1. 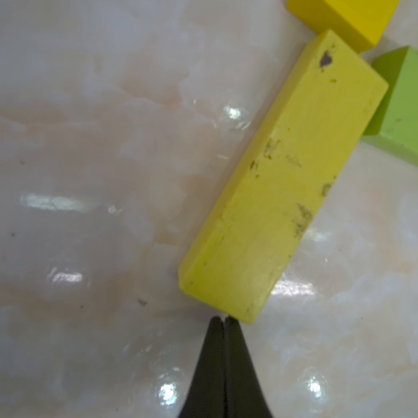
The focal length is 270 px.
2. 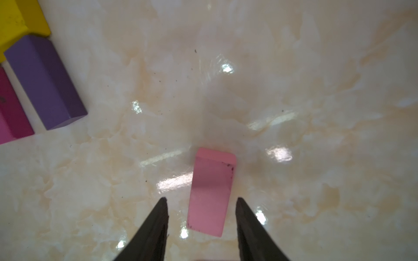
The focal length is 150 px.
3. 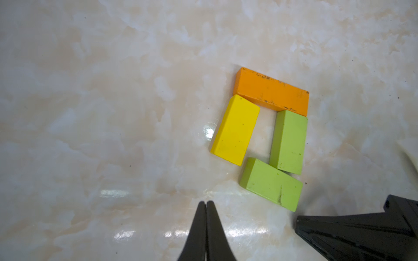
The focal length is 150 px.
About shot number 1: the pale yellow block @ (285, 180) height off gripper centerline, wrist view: up 5.1 centimeters
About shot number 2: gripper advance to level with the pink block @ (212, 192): 1.2 centimeters
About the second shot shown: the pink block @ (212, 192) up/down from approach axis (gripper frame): up 0.1 centimeters
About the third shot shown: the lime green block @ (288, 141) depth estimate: 15.3 centimeters
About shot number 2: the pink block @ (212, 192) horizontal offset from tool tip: right 0.4 centimeters
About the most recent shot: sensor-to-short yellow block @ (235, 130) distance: 14.1 centimeters
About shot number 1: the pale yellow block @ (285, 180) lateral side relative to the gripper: right
